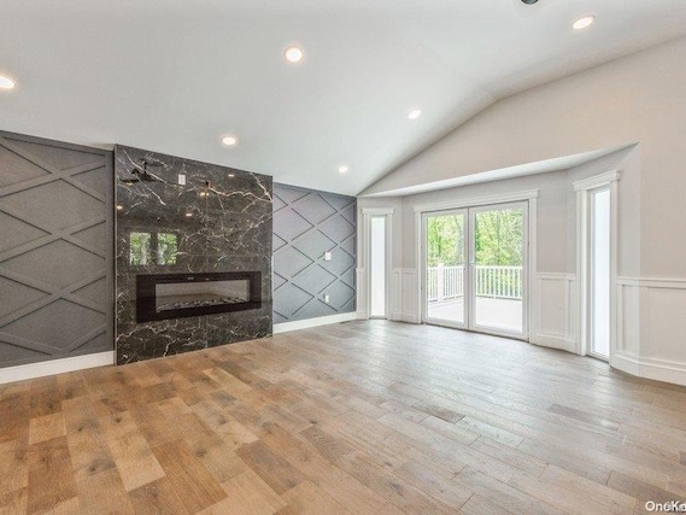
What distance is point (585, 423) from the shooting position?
7.24ft

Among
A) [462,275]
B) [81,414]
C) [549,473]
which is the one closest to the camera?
[549,473]

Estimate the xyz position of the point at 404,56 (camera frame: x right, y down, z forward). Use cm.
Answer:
(60, -195, 303)

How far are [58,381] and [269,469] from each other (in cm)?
271

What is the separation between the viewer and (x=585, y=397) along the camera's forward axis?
2.62 meters

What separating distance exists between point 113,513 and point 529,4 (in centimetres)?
424

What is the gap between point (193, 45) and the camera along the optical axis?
2.59 m

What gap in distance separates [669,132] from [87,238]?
5985 mm

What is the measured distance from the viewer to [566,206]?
4058mm

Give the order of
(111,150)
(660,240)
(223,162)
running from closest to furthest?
(660,240) < (111,150) < (223,162)

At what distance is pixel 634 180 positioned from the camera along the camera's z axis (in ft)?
10.2

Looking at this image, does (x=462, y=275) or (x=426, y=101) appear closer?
(x=426, y=101)

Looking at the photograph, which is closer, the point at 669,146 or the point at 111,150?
the point at 669,146

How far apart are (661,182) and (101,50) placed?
5035mm

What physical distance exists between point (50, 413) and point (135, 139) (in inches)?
108

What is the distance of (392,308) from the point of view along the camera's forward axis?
19.5 ft

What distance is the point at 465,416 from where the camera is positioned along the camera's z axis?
2.33 meters

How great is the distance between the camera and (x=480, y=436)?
2.08 m

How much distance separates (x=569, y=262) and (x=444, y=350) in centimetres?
199

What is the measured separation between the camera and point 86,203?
351cm

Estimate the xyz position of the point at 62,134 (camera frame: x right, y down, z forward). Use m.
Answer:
(-2.86, -1.26, 3.27)

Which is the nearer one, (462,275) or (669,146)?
(669,146)

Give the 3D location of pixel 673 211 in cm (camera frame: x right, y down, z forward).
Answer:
(310, -43, 286)
